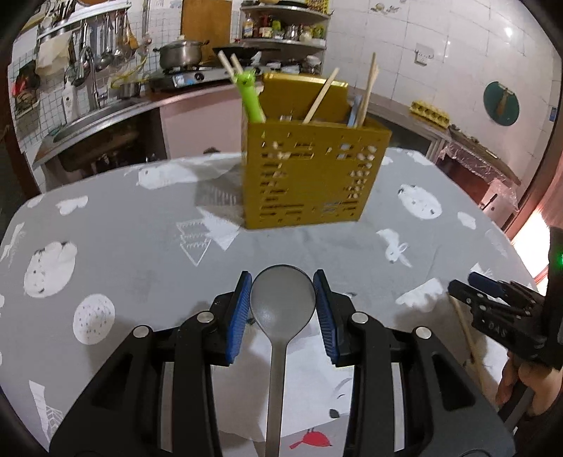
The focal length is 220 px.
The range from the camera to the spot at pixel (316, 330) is 17 centimeters.
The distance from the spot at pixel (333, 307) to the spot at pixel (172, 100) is 102 centimeters.
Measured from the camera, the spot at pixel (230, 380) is 13 centimeters away.
